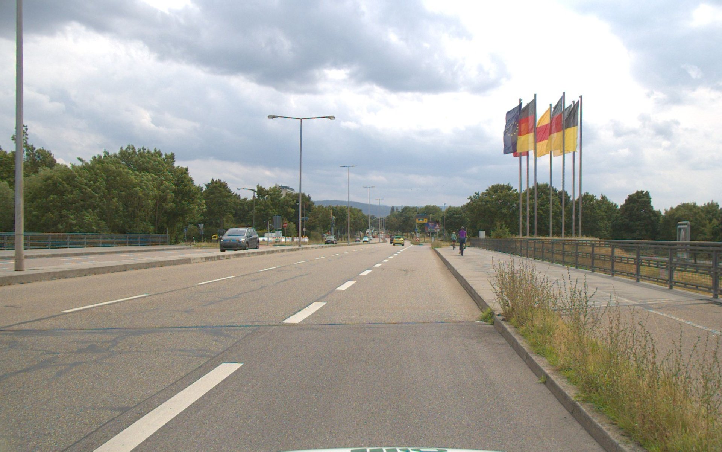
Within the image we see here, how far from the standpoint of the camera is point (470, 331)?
31.4ft

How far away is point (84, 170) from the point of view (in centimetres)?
5297

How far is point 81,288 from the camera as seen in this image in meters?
14.1

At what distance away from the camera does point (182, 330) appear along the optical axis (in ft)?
28.9

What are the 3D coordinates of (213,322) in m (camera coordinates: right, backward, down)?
(-2.42, -9.59, 1.51)

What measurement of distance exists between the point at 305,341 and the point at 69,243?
4197 centimetres

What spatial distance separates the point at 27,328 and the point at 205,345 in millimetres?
2801

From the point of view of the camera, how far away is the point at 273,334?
8790mm

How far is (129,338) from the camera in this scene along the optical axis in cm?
818

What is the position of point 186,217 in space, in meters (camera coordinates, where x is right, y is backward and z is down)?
(-19.30, -64.91, -0.45)

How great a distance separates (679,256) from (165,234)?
187ft

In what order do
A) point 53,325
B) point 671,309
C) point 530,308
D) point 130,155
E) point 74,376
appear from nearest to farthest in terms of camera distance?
point 74,376
point 530,308
point 53,325
point 671,309
point 130,155

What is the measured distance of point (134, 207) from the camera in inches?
2441

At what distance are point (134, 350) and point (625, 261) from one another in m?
14.5

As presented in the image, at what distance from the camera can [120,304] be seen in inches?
446

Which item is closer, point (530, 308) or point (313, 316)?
point (530, 308)

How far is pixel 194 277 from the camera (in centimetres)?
1828

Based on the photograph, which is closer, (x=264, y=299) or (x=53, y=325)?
(x=53, y=325)

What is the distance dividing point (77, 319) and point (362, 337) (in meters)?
4.49

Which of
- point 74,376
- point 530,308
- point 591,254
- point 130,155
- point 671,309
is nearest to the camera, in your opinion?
point 74,376

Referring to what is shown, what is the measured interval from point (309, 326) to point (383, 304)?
134 inches

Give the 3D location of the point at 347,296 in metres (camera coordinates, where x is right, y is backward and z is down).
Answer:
(-0.46, -14.24, 1.65)

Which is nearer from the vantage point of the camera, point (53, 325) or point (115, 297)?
point (53, 325)
